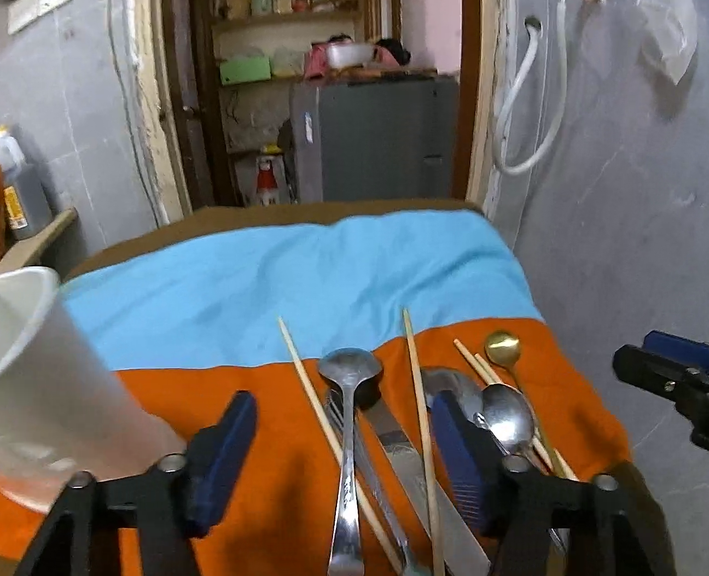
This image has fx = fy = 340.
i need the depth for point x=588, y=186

Depth: 552 mm.

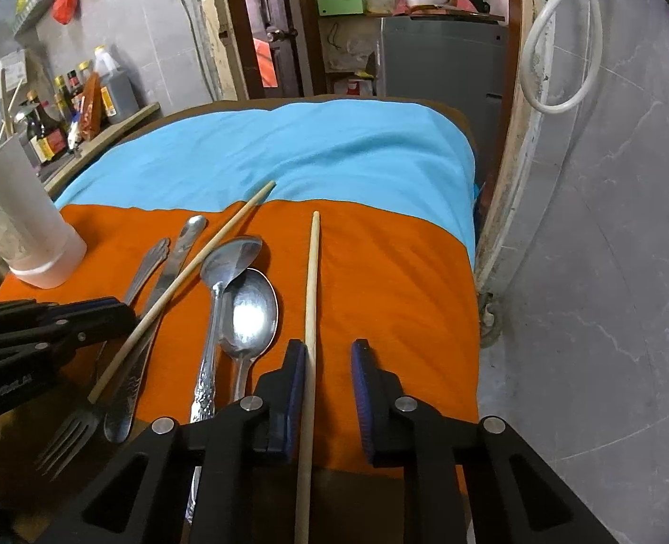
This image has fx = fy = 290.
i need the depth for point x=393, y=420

Depth: 73 mm.

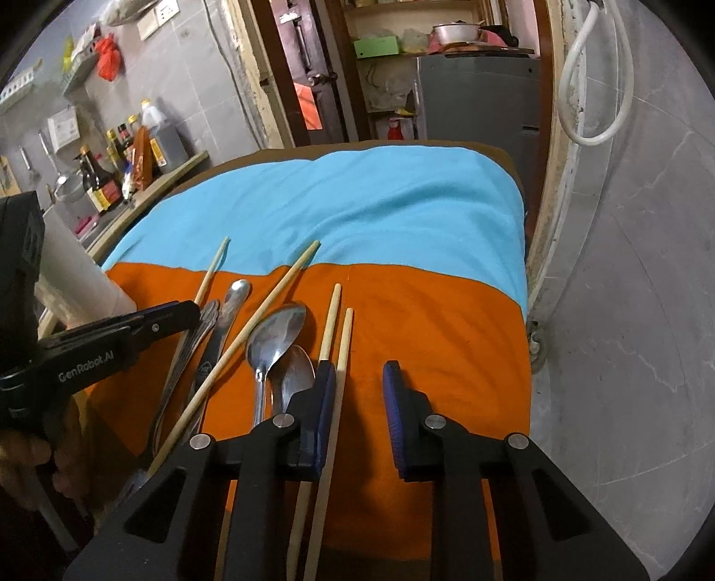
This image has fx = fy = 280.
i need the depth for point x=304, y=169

Depth: 250 mm.

